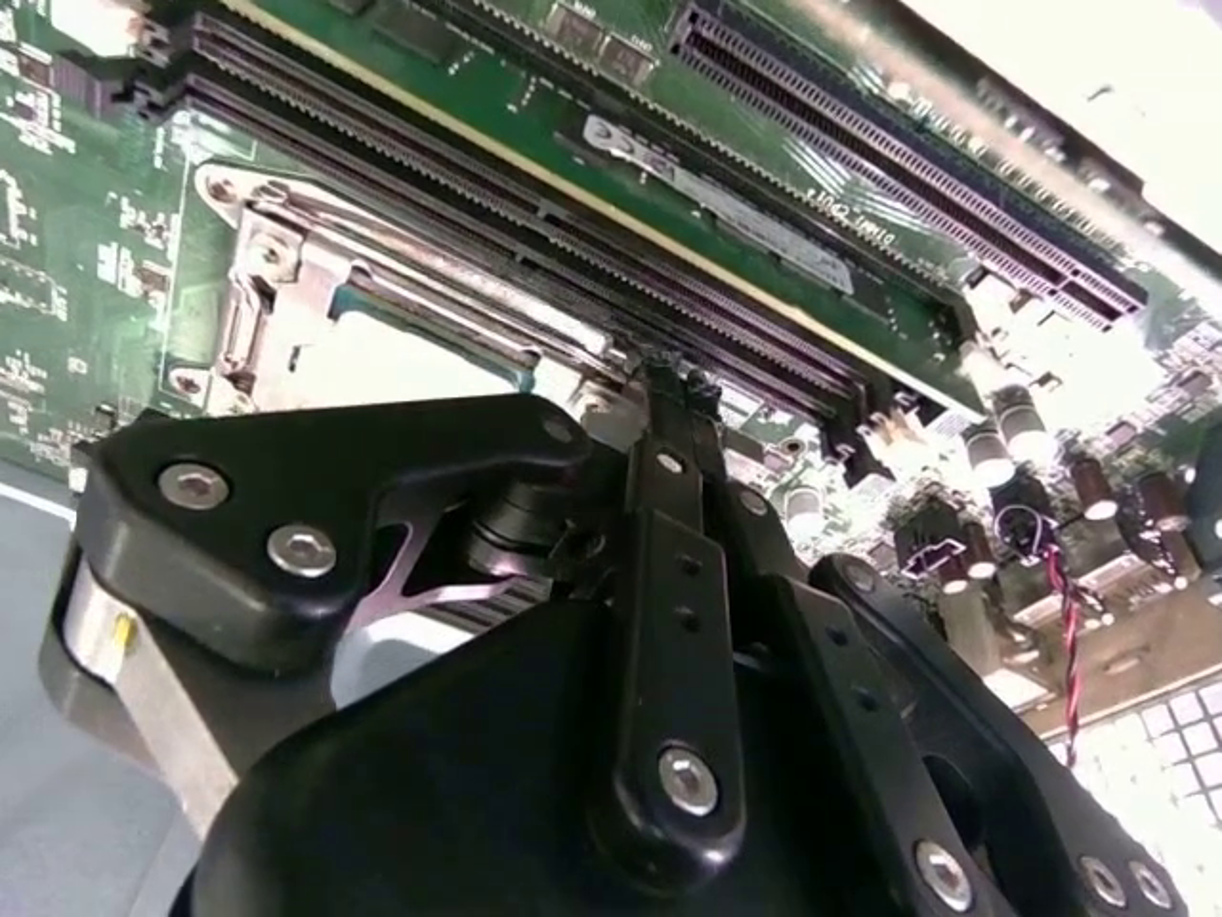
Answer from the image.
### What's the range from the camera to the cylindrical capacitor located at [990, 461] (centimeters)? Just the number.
15.4

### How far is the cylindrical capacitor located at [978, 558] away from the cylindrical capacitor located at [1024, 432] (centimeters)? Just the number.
3.7

